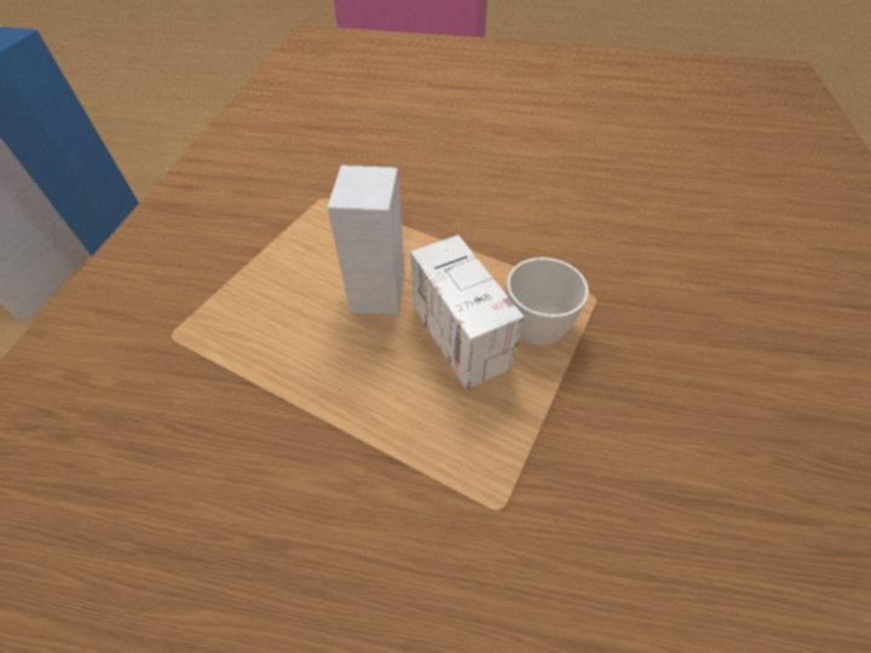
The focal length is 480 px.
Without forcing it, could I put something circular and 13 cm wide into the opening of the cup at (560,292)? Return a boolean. false
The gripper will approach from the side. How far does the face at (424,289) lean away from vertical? approximately 0°
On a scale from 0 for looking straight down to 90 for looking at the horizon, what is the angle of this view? approximately 38°
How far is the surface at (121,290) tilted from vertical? approximately 90°
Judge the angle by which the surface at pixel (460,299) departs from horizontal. approximately 0°
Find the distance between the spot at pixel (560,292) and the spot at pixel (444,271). approximately 13 cm
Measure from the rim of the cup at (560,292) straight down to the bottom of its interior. approximately 5 cm
